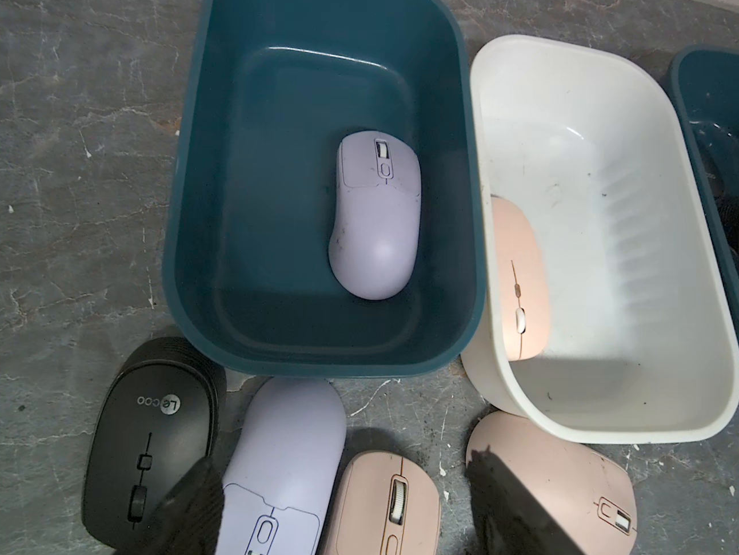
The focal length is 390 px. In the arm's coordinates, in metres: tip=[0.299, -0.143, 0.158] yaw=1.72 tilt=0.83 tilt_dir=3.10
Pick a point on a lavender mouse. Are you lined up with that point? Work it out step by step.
Lavender mouse: at (274, 474)
Going straight down, the gripper lands at: (303, 447)
Error right in the picture ≈ -0.015 m
Error up in the picture ≈ -0.011 m
Picture right, in the arm's axes = (cos(yaw), sin(yaw)) = (cos(1.72), sin(1.72)) = (-0.149, 0.989)
Picture up, in the arm's axes = (-sin(yaw), cos(yaw)) = (-0.989, -0.149)
Move = error right × picture right + error up × picture up = -0.015 × (-0.149, 0.989) + (-0.011) × (-0.989, -0.149) = (0.013, -0.013) m
Goal = tip + move = (0.299, -0.143) + (0.013, -0.013) = (0.312, -0.156) m
Distance to move = √(0.013² + (-0.013)²) = 0.018 m
Lined up (within 0.02 m)? 0.018 < 0.02, so yes
